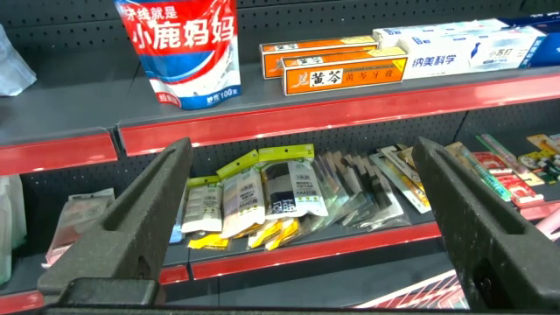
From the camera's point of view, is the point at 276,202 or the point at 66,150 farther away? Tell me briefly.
The point at 276,202, by depth.
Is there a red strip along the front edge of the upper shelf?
Yes, there is.
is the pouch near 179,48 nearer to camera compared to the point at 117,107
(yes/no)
yes
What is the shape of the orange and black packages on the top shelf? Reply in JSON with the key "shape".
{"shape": "rectangular box"}
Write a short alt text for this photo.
A robot gripper faces dark store shelves with red edges, stocked with boxes and packaged goods.
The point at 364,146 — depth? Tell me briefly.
912 mm, roughly.
